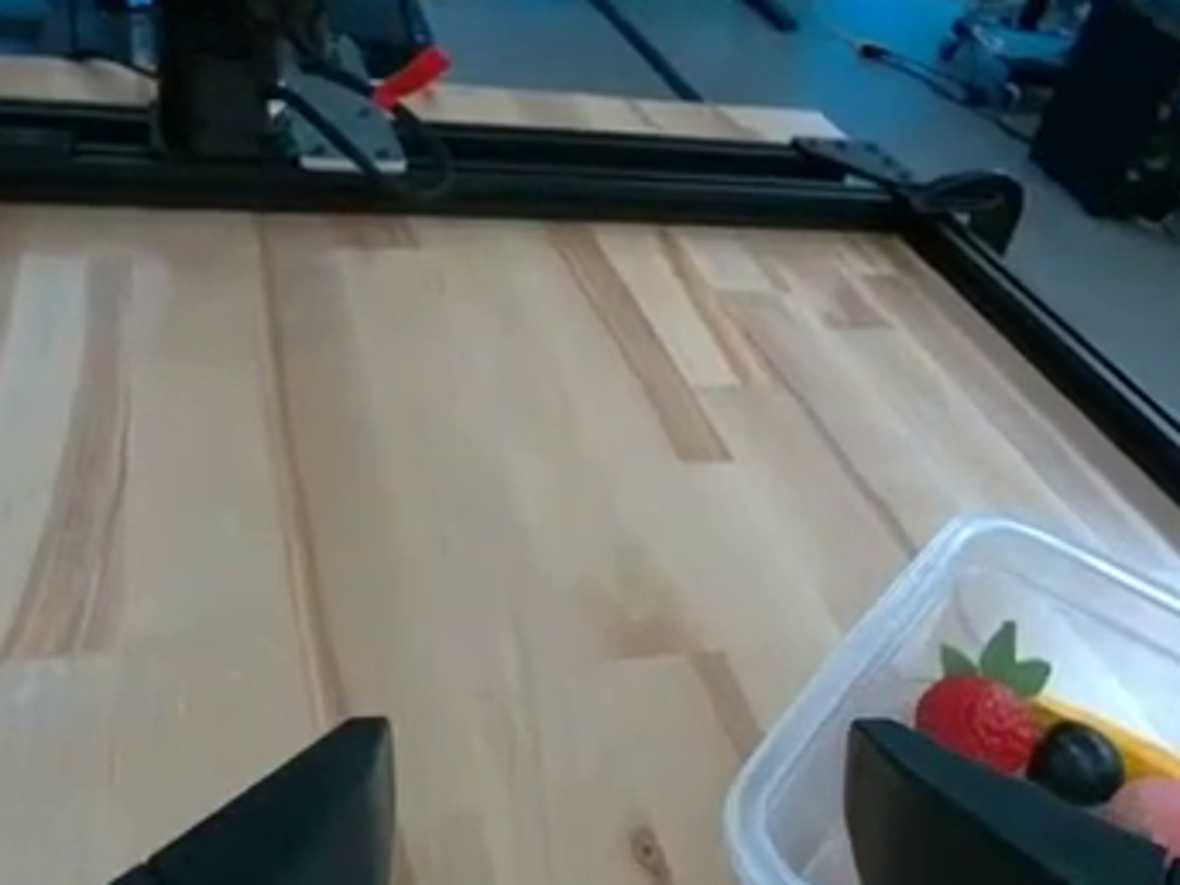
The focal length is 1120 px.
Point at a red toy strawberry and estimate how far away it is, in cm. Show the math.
Position in the image: (972, 711)
Edges: (945, 669), (1034, 713)
Size in the image = √((1034 - 945)² + (713 - 669)²) = 99 px
Real size ≈ 2.6 cm
Depth = focal length × real size / size in the image = 1120 × 2.6 / 99 = 29.4 cm
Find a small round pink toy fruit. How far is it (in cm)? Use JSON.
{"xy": [1161, 807], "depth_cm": 28.7}
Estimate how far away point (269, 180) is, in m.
0.516
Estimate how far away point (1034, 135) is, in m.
3.470
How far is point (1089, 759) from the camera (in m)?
0.305
